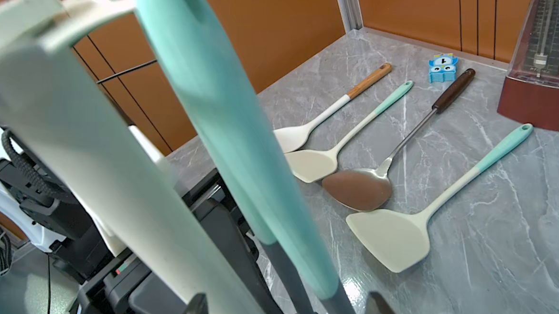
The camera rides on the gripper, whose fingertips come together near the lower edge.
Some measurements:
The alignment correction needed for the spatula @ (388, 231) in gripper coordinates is 5 inches right and 8 inches down.
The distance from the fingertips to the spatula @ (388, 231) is 14 inches.
